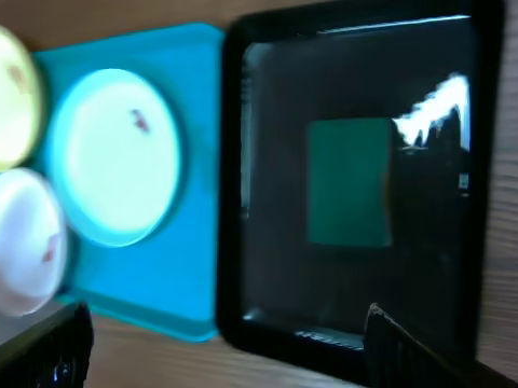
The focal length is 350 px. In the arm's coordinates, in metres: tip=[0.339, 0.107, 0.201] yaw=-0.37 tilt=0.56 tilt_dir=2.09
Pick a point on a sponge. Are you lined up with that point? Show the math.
Sponge: pixel (349, 184)
Going straight down, the gripper lands at: (337, 221)
Offset right in the image ≈ 0.007 m
Offset up in the image ≈ 0.027 m
Image right, in the arm's axes = (cos(yaw), sin(yaw)) = (cos(-0.37), sin(-0.37)) = (0.932, -0.362)
Image up, in the arm's axes = (-sin(yaw), cos(yaw)) = (0.362, 0.932)
Move = offset right × image right + offset up × image up = 0.007 × (0.932, -0.362) + 0.027 × (0.362, 0.932) = (0.016, 0.023) m
Target = tip + move = (0.339, 0.107) + (0.016, 0.023) = (0.355, 0.130) m
Distance to move = √(0.016² + 0.023²) = 0.028 m
Lined up (within 0.02 m)? 0.028 ≥ 0.02, so no
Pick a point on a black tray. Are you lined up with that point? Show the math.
Black tray: pixel (235, 162)
Going straight down, the gripper lands at: (337, 221)
Offset right in the image ≈ -0.092 m
Offset up in the image ≈ 0.043 m
Image right, in the arm's axes = (cos(yaw), sin(yaw)) = (cos(-0.37), sin(-0.37)) = (0.932, -0.362)
Image up, in the arm's axes = (-sin(yaw), cos(yaw)) = (0.362, 0.932)
Move = offset right × image right + offset up × image up = -0.092 × (0.932, -0.362) + 0.043 × (0.362, 0.932) = (-0.070, 0.073) m
Target = tip + move = (0.339, 0.107) + (-0.070, 0.073) = (0.269, 0.180) m
Distance to move = √((-0.070)² + 0.073²) = 0.101 m
Lined up (within 0.02 m)? 0.101 ≥ 0.02, so no
